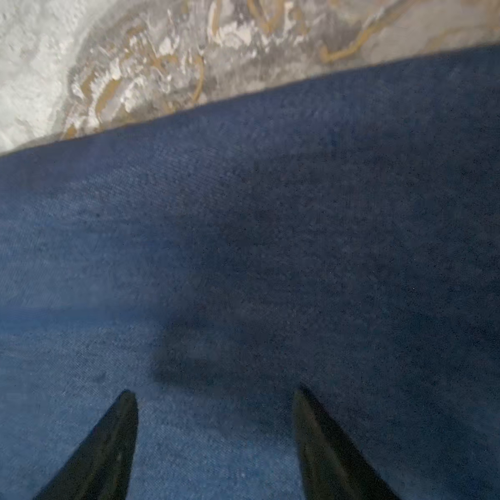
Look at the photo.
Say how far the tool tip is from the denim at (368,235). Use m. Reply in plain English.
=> From the fingertips, the distance to the denim at (368,235) comes to 0.071 m.
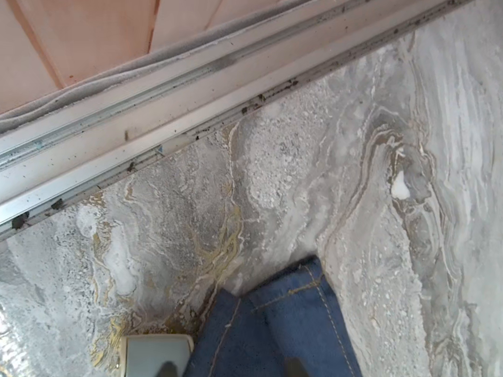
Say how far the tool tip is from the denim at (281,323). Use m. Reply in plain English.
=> From the fingertips, the distance to the denim at (281,323) comes to 0.129 m.
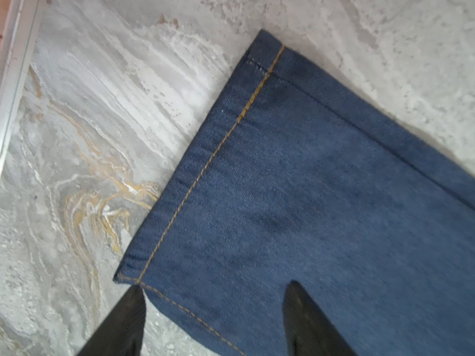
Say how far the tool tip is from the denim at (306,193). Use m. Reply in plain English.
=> From the fingertips, the distance to the denim at (306,193) comes to 0.070 m.
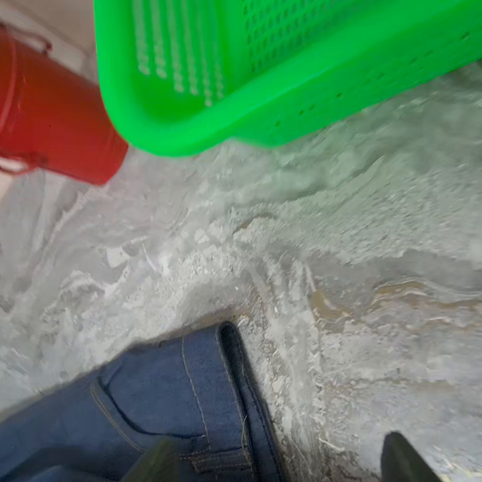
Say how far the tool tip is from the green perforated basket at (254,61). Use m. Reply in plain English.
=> From the fingertips, the distance to the green perforated basket at (254,61) comes to 0.250 m.
